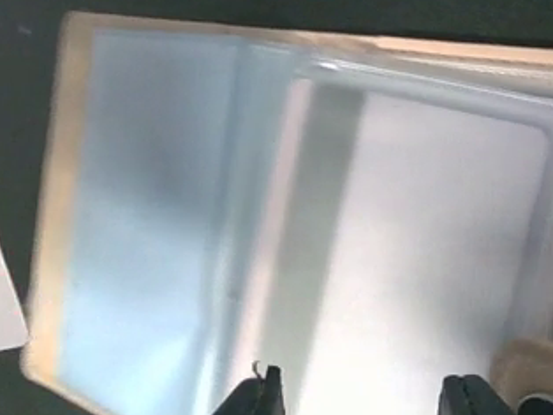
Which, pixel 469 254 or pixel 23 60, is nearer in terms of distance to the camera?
pixel 469 254

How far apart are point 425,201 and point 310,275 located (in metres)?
0.03

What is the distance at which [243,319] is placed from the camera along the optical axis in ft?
0.49

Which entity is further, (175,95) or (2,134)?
(2,134)

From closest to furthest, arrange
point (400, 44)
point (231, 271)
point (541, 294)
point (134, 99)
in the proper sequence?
point (541, 294) → point (400, 44) → point (231, 271) → point (134, 99)

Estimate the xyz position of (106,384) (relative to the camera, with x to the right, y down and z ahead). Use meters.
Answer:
(-0.044, 0.046, 0.187)

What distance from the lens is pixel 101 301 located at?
0.614 ft

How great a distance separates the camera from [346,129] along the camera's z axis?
133 millimetres

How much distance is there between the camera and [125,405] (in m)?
0.18

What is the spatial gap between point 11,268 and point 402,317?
0.471 feet

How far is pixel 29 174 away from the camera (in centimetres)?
21.8

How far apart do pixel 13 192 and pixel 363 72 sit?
13.7cm

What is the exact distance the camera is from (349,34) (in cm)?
14.2

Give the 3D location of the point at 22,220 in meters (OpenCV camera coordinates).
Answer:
(-0.077, 0.004, 0.219)

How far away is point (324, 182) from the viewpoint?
5.38 inches

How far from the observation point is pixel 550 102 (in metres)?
0.11

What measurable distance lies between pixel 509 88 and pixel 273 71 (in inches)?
2.04

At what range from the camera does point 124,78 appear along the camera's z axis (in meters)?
0.18

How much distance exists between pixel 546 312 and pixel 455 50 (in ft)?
0.16

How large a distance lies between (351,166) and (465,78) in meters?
0.03

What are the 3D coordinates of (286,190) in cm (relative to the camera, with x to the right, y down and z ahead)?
(0.2, -0.4, 14.3)

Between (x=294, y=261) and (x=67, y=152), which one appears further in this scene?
(x=67, y=152)

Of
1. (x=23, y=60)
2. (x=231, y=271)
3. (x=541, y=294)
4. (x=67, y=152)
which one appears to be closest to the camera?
(x=541, y=294)
